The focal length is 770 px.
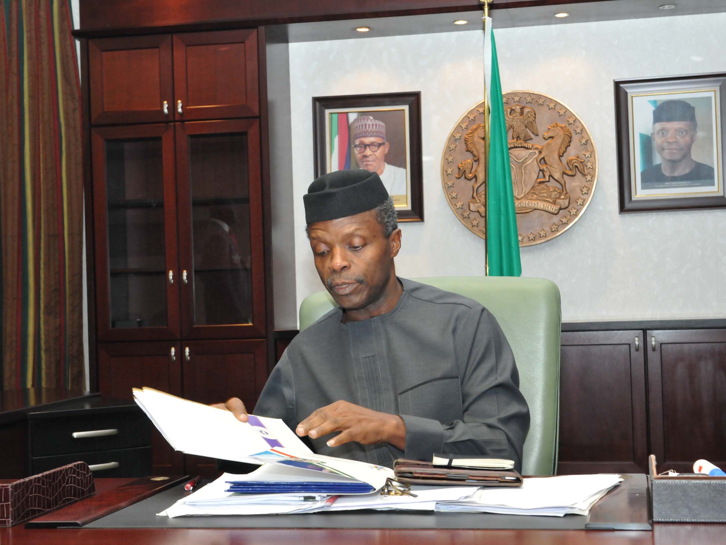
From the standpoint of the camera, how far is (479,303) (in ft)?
5.67

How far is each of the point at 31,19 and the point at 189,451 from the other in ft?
12.0

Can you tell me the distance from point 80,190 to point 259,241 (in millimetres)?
1149

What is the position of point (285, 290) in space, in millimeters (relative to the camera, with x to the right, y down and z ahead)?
(-386, 91, 3823)

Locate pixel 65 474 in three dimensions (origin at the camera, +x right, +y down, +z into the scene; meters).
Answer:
(-0.44, 0.30, 1.14)

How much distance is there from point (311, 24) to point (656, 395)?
2346mm

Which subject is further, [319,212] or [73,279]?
[73,279]

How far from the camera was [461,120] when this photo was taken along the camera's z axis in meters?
3.94

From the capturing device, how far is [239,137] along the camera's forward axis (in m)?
3.65

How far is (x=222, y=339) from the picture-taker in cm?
363

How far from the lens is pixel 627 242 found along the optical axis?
12.6ft

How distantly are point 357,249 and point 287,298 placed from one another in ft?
7.25

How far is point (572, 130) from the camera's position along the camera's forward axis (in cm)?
386

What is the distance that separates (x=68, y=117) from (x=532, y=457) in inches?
129

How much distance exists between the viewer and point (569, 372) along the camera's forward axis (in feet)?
11.1

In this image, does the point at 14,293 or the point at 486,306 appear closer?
the point at 486,306

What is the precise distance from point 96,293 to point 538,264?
2196mm

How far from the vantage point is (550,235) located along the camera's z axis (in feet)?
12.7

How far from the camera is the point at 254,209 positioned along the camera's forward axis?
3604mm

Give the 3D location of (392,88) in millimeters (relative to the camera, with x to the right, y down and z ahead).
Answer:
(155, -966, 4036)

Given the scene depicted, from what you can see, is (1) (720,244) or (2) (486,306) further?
(1) (720,244)
